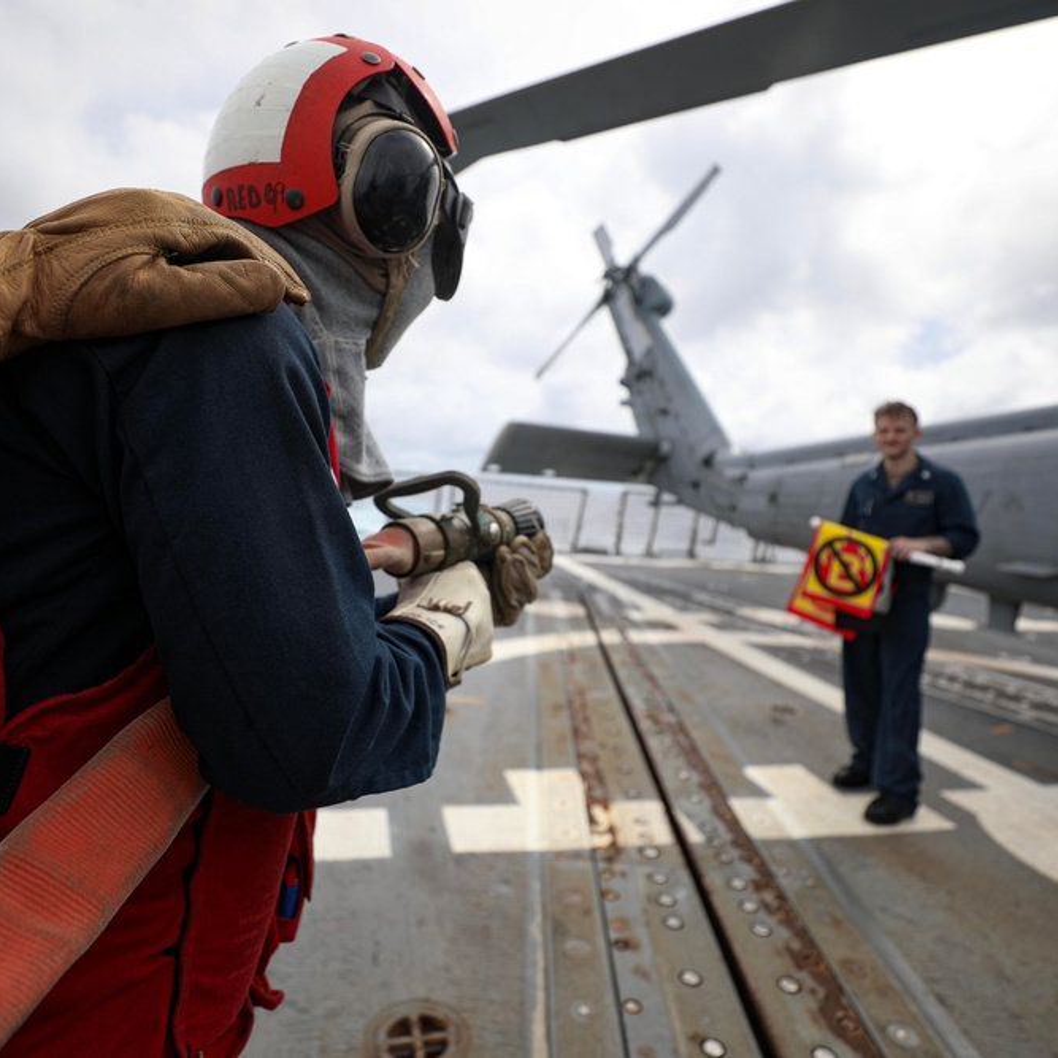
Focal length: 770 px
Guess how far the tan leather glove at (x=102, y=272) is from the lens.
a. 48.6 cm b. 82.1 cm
a.
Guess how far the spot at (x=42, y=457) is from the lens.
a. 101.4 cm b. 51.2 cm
b.
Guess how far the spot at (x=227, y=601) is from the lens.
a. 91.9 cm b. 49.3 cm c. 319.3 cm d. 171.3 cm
b.
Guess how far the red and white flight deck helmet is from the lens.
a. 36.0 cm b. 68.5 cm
b.
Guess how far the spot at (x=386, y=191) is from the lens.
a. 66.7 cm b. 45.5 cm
a.
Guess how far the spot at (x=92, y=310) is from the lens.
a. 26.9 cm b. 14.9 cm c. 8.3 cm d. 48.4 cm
d.
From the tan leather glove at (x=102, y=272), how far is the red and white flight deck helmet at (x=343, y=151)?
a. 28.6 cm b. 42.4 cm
a.
